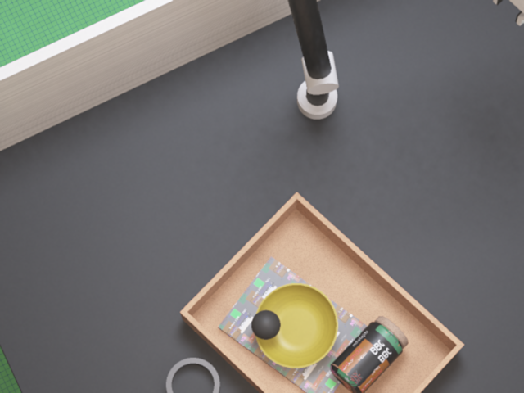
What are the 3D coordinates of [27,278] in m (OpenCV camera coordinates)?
(-0.427, 0.150, 2.583)

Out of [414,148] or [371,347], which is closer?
[371,347]

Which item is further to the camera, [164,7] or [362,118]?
[362,118]

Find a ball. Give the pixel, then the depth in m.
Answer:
(265, 324), 2.471 m

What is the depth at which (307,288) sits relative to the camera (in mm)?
2517

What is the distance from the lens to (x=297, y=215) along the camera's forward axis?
2610 millimetres

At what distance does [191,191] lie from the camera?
8.609 feet

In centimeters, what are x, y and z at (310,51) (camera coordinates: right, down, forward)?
(8.0, -23.9, 233.9)

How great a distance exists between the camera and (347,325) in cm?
254.6

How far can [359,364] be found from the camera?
96.61 inches

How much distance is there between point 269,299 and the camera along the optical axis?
8.290ft

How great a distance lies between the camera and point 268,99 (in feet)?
8.76

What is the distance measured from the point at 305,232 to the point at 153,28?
47.0 cm

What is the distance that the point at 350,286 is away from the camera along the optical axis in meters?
2.58

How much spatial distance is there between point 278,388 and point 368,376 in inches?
6.79

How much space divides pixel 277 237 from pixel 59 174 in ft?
1.39

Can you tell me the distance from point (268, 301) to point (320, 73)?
1.368 ft
